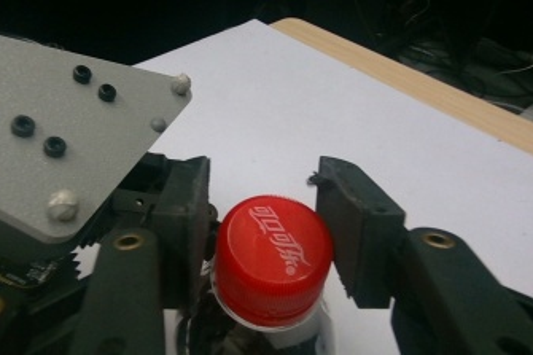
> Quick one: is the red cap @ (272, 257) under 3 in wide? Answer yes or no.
Yes
